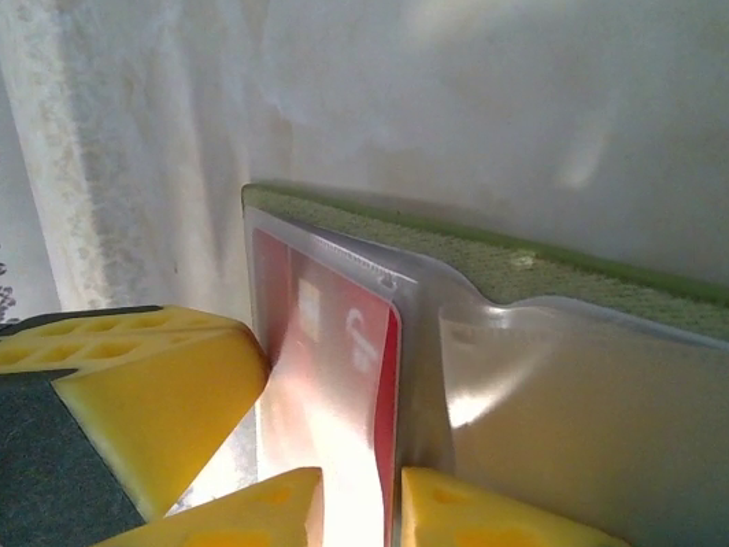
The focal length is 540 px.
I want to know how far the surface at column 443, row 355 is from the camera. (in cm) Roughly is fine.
It's roughly 9cm from the lens.
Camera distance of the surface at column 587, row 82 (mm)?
62mm from the camera.
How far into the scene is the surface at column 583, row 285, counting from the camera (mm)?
It's about 68mm away.
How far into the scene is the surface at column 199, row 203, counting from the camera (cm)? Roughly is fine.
I'd say 16cm.
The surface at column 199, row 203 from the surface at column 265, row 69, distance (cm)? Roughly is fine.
It comes to 6cm.
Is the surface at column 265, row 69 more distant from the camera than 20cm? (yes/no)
no
